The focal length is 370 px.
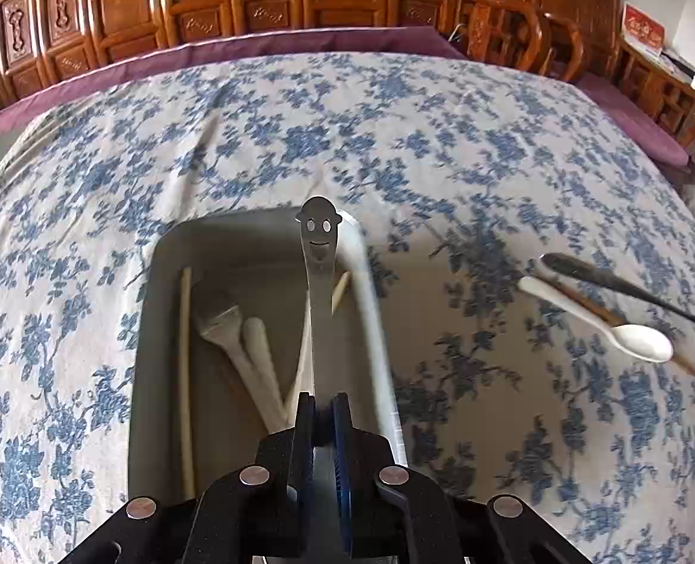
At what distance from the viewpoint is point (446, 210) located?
30.6cm

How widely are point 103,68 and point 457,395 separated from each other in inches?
52.08

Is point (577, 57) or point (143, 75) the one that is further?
point (143, 75)

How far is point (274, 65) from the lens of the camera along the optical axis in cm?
48.6

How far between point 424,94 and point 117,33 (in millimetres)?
1101

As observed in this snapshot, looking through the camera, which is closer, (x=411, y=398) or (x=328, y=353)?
(x=328, y=353)

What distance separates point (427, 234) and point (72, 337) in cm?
28.7

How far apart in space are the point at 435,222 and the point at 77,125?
51.6 centimetres

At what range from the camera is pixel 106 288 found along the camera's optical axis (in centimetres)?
24.1

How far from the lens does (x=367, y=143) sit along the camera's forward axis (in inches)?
14.08

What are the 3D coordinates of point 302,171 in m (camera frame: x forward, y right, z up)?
(0.325, -0.040, 0.103)

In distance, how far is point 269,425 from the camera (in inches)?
7.53

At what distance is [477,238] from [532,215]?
0.260 feet

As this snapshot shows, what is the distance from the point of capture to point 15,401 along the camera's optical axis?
0.583 ft

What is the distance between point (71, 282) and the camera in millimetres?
242

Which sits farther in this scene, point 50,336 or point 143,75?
point 143,75

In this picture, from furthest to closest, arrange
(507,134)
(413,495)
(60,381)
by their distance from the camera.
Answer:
(507,134)
(60,381)
(413,495)

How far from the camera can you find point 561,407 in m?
0.21

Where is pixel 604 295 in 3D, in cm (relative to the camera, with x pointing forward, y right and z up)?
(26.7, 22.8, -0.6)

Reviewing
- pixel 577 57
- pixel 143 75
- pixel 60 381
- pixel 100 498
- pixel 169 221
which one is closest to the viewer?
pixel 100 498

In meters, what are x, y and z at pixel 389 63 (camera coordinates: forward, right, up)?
(0.508, 0.072, 0.349)

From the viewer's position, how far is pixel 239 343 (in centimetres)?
20.9

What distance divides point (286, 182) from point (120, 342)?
7.56 inches
